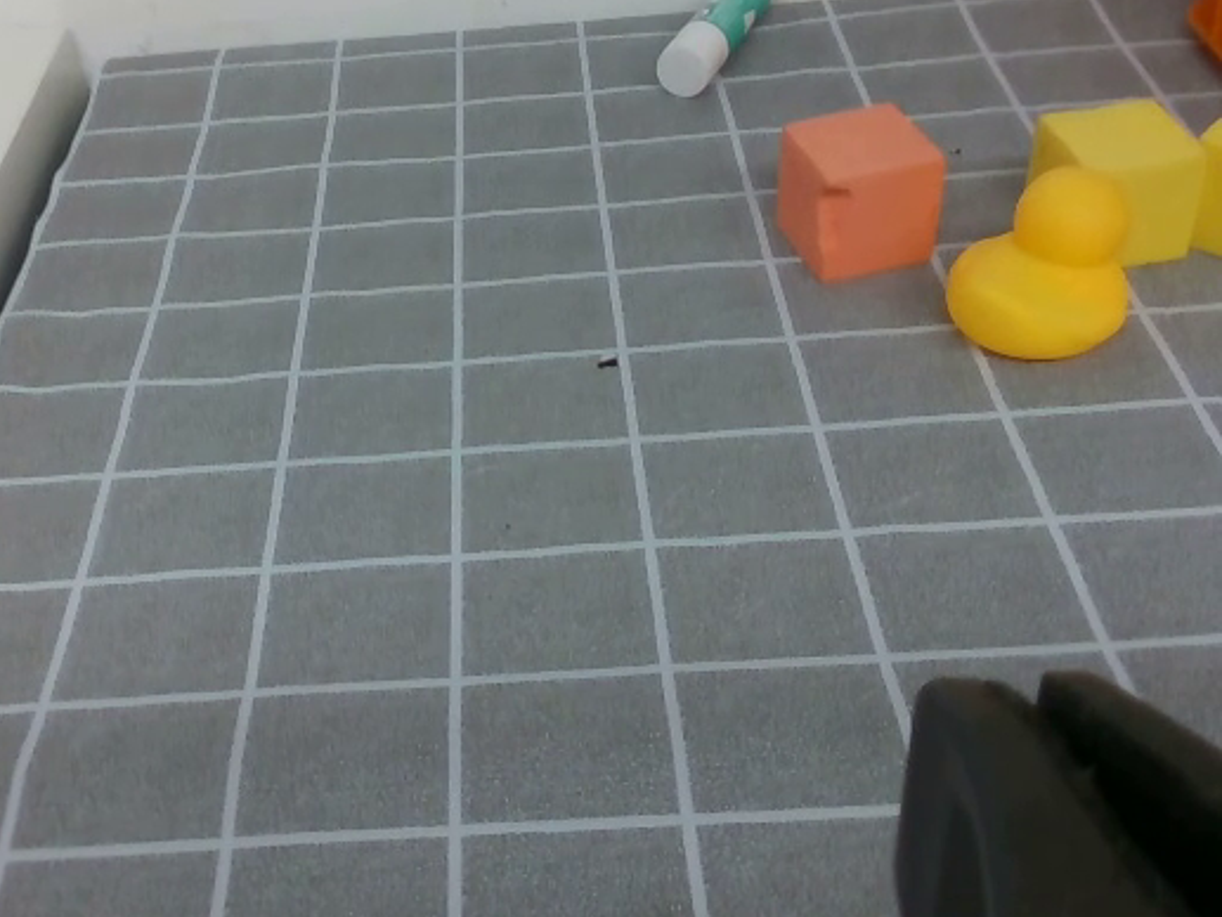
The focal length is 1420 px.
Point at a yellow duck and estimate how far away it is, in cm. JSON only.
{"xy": [1041, 289], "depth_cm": 41.1}
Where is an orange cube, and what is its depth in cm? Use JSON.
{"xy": [861, 176], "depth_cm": 43.8}
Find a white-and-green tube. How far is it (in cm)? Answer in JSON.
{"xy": [715, 34], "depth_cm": 57.4}
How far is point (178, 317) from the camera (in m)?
0.49
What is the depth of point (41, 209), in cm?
58.0
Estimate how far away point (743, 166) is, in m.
0.53
